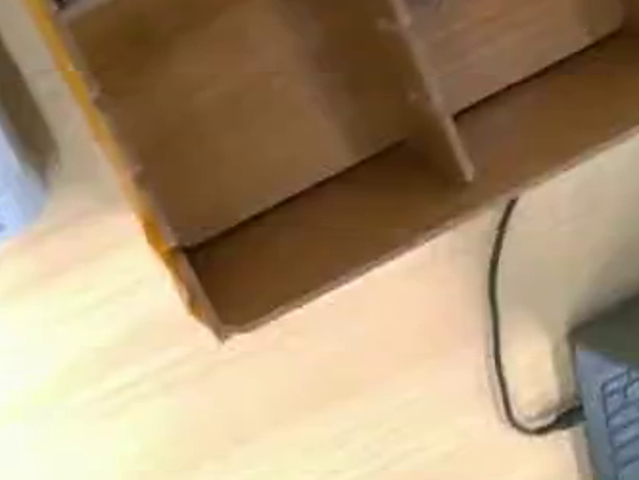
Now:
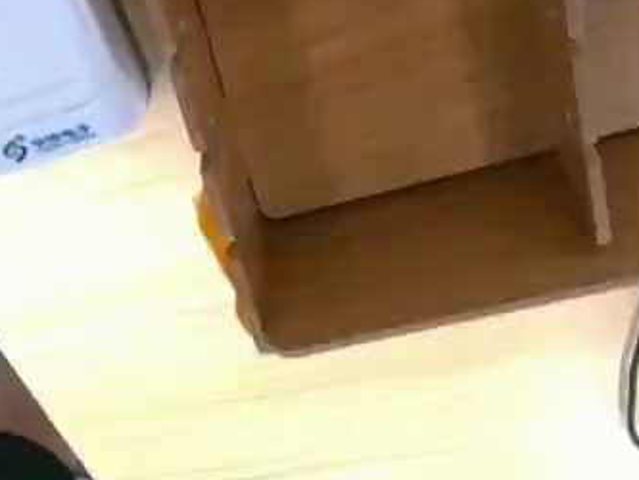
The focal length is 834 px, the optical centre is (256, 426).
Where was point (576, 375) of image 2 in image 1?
[454, 374]
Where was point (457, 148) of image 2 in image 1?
[325, 160]
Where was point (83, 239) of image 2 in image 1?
[0, 339]
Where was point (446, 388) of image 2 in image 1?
[350, 416]
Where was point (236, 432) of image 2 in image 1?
out of view
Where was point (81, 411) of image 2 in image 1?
out of view
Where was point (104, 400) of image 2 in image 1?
out of view
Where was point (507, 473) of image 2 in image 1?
out of view
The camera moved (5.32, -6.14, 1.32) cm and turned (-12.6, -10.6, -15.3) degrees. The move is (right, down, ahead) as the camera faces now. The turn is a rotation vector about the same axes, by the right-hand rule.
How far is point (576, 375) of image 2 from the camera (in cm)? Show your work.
In image 1: (454, 374)
Lens distortion: small
Corrected for the turn = (454, 374) rotated by (12.6, 10.6, 15.3) degrees = (668, 259)
Shift in y = 259 - 375 = -116 px
Pixels from centre = 259 - 426 = -167 px
Depth = (focal length * move down - pixels from centre * move ahead) / shift = (834 * (-6.14) - (-167) * 1.32) / (-116) = (-5120.76 - (-220.44)) / (-116) = -4900.32 / (-116) = 42.2 cm
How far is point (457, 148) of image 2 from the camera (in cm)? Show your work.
In image 1: (325, 160)
Lens distortion: small
Corrected for the turn = (325, 160) rotated by (12.6, 10.6, 15.3) degrees = (605, -21)
Shift in y = -21 - 148 = -169 px
Pixels from centre = -21 - 426 = -447 px
Depth = (focal length * move down - pixels from centre * move ahead) / shift = (834 * (-6.14) - (-447) * 1.32) / (-169) = (-5120.76 - (-590.04)) / (-169) = -4530.72 / (-169) = 26.8 cm
